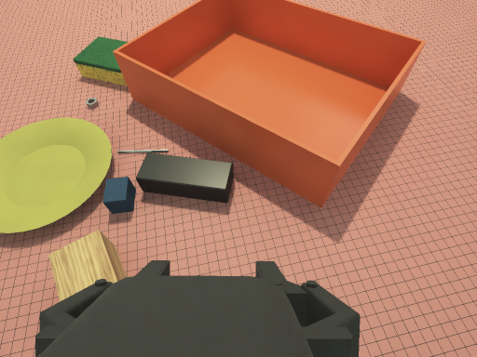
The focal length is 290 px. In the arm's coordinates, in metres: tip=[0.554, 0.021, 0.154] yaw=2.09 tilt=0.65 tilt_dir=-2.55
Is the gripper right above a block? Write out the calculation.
Block: at (85, 264)
Where the gripper would land, going straight down: (223, 304)
Gap right in the image: about -0.103 m
Gap up in the image: about 0.022 m
Image right, in the arm's axes = (cos(yaw), sin(yaw)) = (cos(2.09), sin(2.09)) = (-0.496, 0.868)
Image up, in the arm's axes = (-sin(yaw), cos(yaw)) = (-0.868, -0.496)
Move = gap right * image right + gap up * image up = -0.103 * (-0.496, 0.868) + 0.022 * (-0.868, -0.496) = (0.032, -0.100) m
New position = tip + move = (0.554, 0.021) + (0.032, -0.100) = (0.586, -0.079) m
Length of the move = sqrt(0.032^2 + (-0.100)^2) = 0.105 m
Lined up (within 0.02 m)? 0.105 >= 0.02, so no
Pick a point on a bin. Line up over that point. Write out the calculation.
Bin: at (272, 84)
Where the gripper would land, going straight down: (223, 304)
Gap right in the image: about 0.056 m
Gap up in the image: about 0.269 m
Image right, in the arm's axes = (cos(yaw), sin(yaw)) = (cos(2.09), sin(2.09)) = (-0.496, 0.868)
Image up, in the arm's axes = (-sin(yaw), cos(yaw)) = (-0.868, -0.496)
Move = gap right * image right + gap up * image up = 0.056 * (-0.496, 0.868) + 0.269 * (-0.868, -0.496) = (-0.261, -0.085) m
New position = tip + move = (0.554, 0.021) + (-0.261, -0.085) = (0.293, -0.064) m
Length of the move = sqrt((-0.261)^2 + (-0.085)^2) = 0.274 m
Already lined up (within 0.02 m)? 0.274 >= 0.02, so no
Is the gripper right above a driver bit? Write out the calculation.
Driver bit: at (143, 151)
Where the gripper would land, going straight down: (223, 304)
Gap right in the image: about -0.094 m
Gap up in the image: about 0.158 m
Image right, in the arm's axes = (cos(yaw), sin(yaw)) = (cos(2.09), sin(2.09)) = (-0.496, 0.868)
Image up, in the arm's axes = (-sin(yaw), cos(yaw)) = (-0.868, -0.496)
Move = gap right * image right + gap up * image up = -0.094 * (-0.496, 0.868) + 0.158 * (-0.868, -0.496) = (-0.091, -0.160) m
New position = tip + move = (0.554, 0.021) + (-0.091, -0.160) = (0.463, -0.139) m
Length of the move = sqrt((-0.091)^2 + (-0.160)^2) = 0.184 m
Lined up (within 0.02 m)? 0.184 >= 0.02, so no
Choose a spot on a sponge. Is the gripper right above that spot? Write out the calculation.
Sponge: at (101, 60)
Where the gripper would land, going straight down: (223, 304)
Gap right in the image: about -0.168 m
Gap up in the image: about 0.293 m
Image right, in the arm's axes = (cos(yaw), sin(yaw)) = (cos(2.09), sin(2.09)) = (-0.496, 0.868)
Image up, in the arm's axes = (-sin(yaw), cos(yaw)) = (-0.868, -0.496)
Move = gap right * image right + gap up * image up = -0.168 * (-0.496, 0.868) + 0.293 * (-0.868, -0.496) = (-0.171, -0.291) m
New position = tip + move = (0.554, 0.021) + (-0.171, -0.291) = (0.383, -0.270) m
Length of the move = sqrt((-0.171)^2 + (-0.291)^2) = 0.338 m
Lined up (within 0.02 m)? 0.338 >= 0.02, so no
